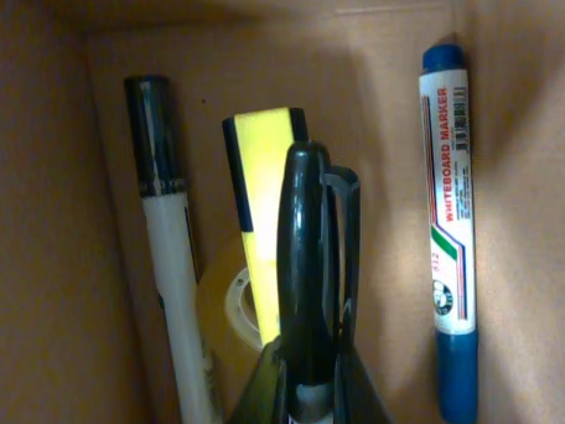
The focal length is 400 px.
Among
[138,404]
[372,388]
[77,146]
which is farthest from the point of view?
[138,404]

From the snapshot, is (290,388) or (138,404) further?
(138,404)

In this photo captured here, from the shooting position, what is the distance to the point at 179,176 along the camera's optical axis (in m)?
0.144

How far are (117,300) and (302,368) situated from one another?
0.094 m

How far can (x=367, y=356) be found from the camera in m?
0.159

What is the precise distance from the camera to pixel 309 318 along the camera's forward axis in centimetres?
7.9

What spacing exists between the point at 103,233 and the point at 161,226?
0.021 meters

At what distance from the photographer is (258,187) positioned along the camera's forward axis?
0.119 meters

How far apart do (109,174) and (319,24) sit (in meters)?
0.092

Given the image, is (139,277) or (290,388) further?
(139,277)

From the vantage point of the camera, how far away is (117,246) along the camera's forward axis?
0.152 m

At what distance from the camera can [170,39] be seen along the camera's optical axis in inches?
5.60

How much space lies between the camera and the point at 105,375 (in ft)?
0.461

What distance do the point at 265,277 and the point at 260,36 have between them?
8.4 cm

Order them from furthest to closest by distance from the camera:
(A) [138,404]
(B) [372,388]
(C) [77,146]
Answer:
(A) [138,404] → (C) [77,146] → (B) [372,388]

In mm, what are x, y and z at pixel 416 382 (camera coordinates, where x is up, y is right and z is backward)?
(-70, 56, -161)

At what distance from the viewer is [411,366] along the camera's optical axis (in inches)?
6.30

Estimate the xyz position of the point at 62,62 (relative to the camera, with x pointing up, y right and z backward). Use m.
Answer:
(0.047, -0.069, -0.132)

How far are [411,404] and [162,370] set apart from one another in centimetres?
10.2

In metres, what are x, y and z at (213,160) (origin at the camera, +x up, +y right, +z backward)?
(0.019, -0.025, -0.149)

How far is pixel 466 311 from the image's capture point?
13.9 cm

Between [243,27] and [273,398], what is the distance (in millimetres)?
122
